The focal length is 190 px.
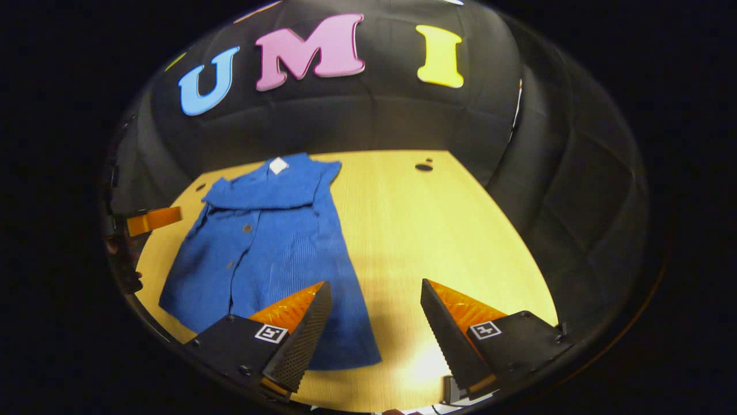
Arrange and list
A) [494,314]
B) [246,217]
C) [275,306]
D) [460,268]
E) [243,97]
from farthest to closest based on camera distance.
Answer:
1. [243,97]
2. [246,217]
3. [460,268]
4. [275,306]
5. [494,314]

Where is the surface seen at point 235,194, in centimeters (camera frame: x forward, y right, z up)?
(39.9, -36.4, 5.5)

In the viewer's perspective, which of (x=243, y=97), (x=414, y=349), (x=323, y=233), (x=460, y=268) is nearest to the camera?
(x=414, y=349)

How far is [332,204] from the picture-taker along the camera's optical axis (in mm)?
369

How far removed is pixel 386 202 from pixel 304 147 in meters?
0.42

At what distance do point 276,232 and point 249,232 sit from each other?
6.5 cm

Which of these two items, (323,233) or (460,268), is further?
(323,233)

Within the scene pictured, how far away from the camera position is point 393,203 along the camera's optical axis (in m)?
0.40

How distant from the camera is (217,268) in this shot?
223mm

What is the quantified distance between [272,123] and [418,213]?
582 mm

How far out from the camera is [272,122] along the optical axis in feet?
1.65

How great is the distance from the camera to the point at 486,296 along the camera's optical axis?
21.0cm

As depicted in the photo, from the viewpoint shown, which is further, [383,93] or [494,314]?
[383,93]

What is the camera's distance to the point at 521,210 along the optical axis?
0.62 metres

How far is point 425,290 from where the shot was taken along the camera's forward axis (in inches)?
5.07

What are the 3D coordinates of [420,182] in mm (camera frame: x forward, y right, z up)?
(466, 131, 89)

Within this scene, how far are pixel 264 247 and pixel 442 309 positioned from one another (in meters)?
0.30

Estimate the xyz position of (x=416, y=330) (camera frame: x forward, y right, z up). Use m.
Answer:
(0.186, 0.059, -0.172)

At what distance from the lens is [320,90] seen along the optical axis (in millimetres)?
436

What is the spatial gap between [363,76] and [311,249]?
54.6 centimetres

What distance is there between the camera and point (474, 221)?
1.125ft

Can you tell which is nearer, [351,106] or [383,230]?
[383,230]

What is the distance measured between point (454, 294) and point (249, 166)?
804 mm
